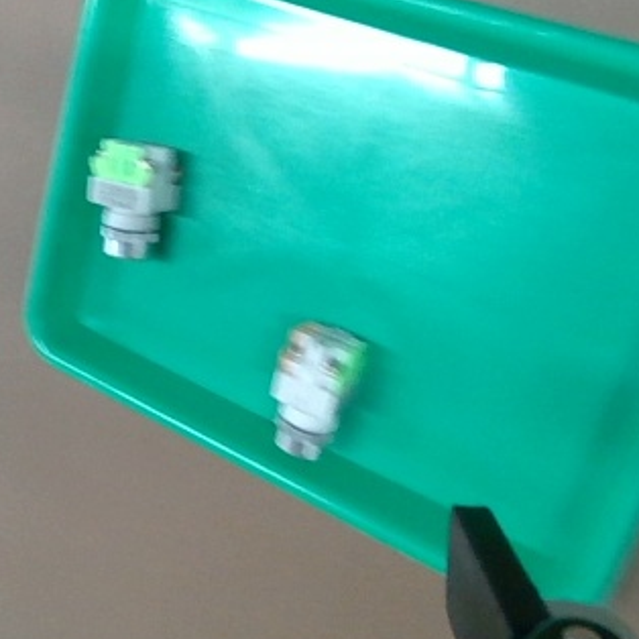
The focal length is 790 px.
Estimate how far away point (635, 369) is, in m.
0.35
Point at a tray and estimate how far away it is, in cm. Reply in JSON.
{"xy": [542, 210], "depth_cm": 35.5}
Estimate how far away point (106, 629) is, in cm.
50.7
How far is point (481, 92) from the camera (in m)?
0.36
